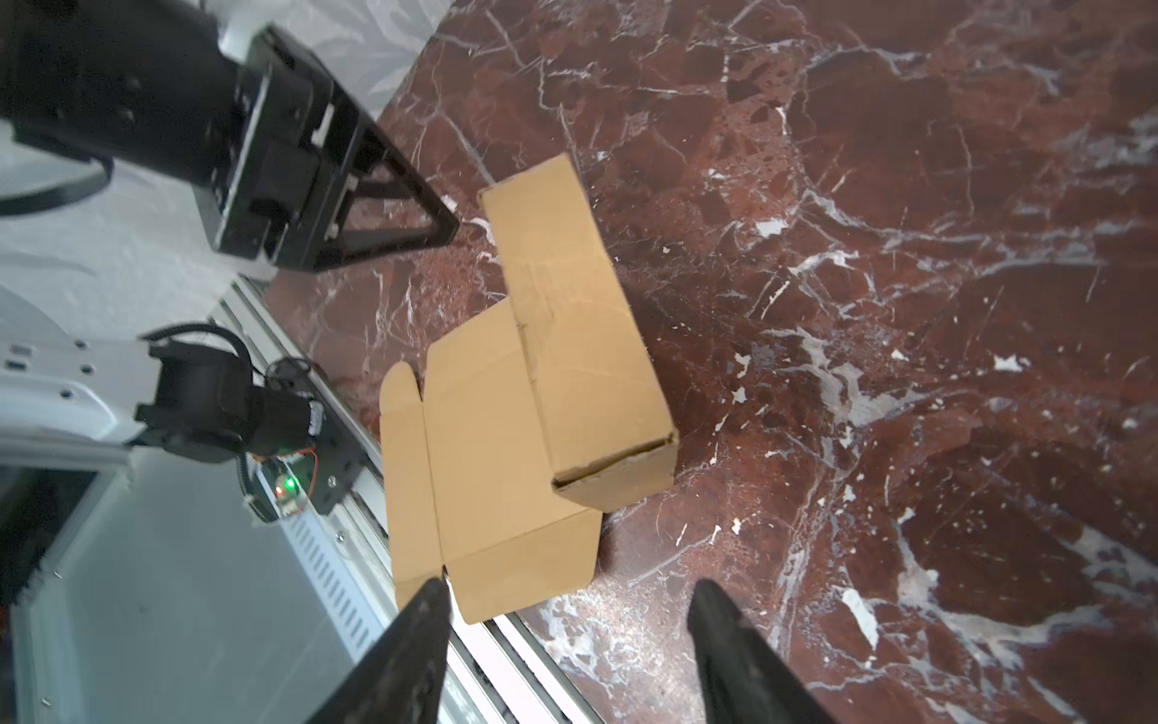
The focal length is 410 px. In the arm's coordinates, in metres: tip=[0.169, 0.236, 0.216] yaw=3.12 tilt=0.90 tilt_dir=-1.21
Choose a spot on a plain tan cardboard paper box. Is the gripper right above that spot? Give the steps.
Plain tan cardboard paper box: pixel (569, 433)
Where the gripper would land: (693, 547)
Error right in the picture ≈ -0.021 m
Error up in the picture ≈ 0.047 m
Picture right, in the arm's axes = (cos(yaw), sin(yaw)) = (cos(3.12), sin(3.12)) = (-1.000, 0.022)
Picture up, in the arm's axes = (-sin(yaw), cos(yaw)) = (-0.022, -1.000)
Move = error right × picture right + error up × picture up = -0.021 × (-1.000, 0.022) + 0.047 × (-0.022, -1.000) = (0.020, -0.047) m
Goal = tip + move = (0.169, 0.236) + (0.020, -0.047) = (0.189, 0.189) m
Length of the move = √(0.020² + (-0.047)²) = 0.051 m
Lined up (within 0.02 m)? 0.051 ≥ 0.02, so no
